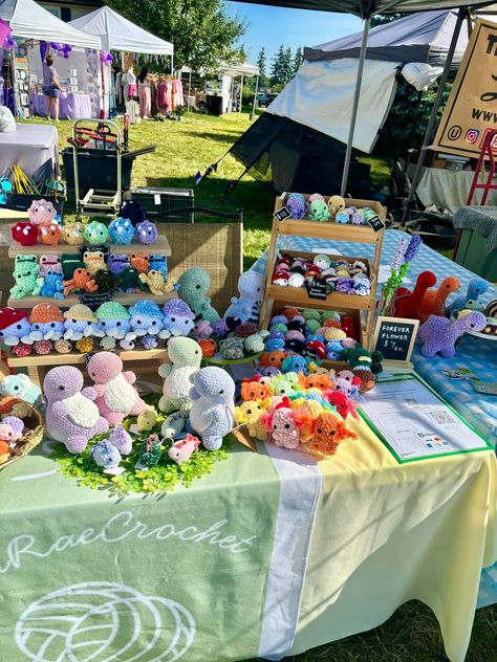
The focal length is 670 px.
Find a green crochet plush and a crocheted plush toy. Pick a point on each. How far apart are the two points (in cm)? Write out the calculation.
Green crochet plush: at (197, 292), depth ≈ 230.0 cm
Crocheted plush toy: at (71, 409), depth ≈ 172.1 cm
Gap across the image ≈ 43.5 cm
Depth gap = 230.0 - 172.1 = 57.9 cm
Straight-line distance = √(gap across the image² + depth gap²) = √(43.5² + 57.9²) = 72.4 cm
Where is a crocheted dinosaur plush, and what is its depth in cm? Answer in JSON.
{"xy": [448, 332], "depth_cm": 229.5}
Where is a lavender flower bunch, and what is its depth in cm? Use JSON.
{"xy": [400, 269], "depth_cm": 243.7}
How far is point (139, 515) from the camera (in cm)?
166.7
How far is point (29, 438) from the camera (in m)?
1.737
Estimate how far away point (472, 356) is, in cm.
237.2
